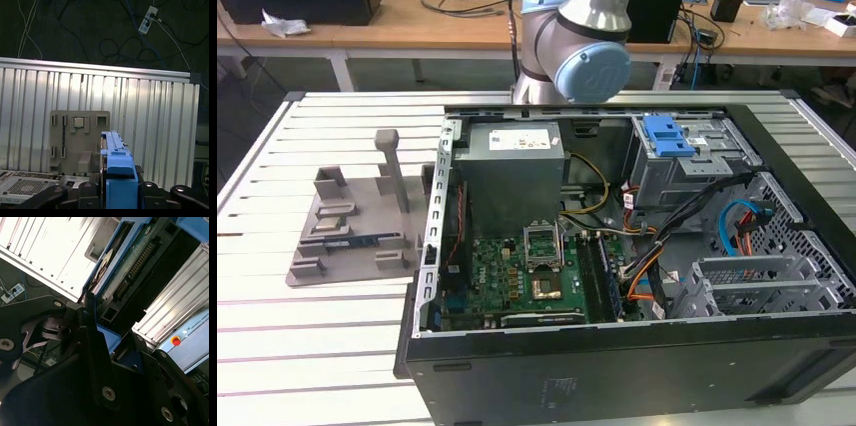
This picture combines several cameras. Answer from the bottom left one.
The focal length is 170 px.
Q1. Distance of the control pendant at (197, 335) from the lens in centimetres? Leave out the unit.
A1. 70.7

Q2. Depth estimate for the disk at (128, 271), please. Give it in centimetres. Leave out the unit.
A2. 12.2

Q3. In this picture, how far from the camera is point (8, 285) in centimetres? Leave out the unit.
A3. 142.3

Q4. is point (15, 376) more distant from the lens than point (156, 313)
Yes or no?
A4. No.

